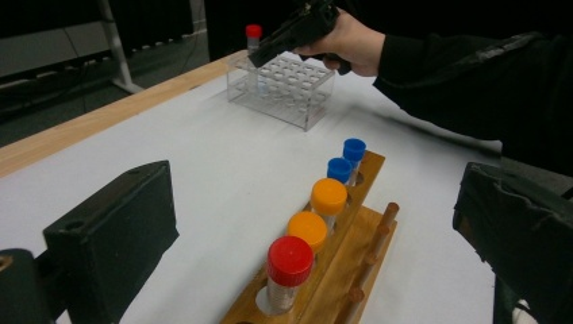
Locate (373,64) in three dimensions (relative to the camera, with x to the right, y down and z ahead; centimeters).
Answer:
(12.3, -13.9, 41.4)

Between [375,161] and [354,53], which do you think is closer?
[375,161]

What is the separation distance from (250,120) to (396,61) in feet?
0.746

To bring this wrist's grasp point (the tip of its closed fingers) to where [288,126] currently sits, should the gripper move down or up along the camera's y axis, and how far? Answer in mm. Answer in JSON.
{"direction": "up", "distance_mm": 64}

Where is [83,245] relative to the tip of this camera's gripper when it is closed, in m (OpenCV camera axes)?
(-0.048, 0.008, -0.058)

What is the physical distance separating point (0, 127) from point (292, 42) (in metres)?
1.727

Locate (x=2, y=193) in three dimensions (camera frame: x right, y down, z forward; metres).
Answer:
(-0.308, 0.034, 0.316)

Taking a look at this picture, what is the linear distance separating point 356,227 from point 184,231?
172mm

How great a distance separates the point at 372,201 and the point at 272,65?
26.9cm

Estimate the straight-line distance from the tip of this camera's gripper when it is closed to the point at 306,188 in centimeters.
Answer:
24.2

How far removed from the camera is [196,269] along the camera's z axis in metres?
0.264

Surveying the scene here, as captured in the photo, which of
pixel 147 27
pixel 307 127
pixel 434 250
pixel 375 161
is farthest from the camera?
pixel 147 27

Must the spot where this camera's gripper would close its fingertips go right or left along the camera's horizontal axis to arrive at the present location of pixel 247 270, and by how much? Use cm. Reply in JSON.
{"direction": "left", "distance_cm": 4.5}

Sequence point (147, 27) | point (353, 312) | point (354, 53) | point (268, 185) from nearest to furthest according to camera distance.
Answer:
point (353, 312) → point (268, 185) → point (354, 53) → point (147, 27)

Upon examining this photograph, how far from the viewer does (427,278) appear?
27.1 cm

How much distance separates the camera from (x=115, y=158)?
1.221ft

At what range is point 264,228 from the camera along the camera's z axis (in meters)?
0.304

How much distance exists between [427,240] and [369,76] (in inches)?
9.96

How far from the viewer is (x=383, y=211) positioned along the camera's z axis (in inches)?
13.12

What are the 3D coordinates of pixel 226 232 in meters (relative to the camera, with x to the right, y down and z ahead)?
(-0.061, 0.071, 0.297)

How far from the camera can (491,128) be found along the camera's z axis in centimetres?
39.0

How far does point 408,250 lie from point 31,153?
494mm

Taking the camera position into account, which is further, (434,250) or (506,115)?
(506,115)

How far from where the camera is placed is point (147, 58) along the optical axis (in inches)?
86.51

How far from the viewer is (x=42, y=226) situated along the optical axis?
0.288m

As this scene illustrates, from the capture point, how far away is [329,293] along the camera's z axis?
0.782 feet

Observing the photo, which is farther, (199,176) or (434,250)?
(199,176)
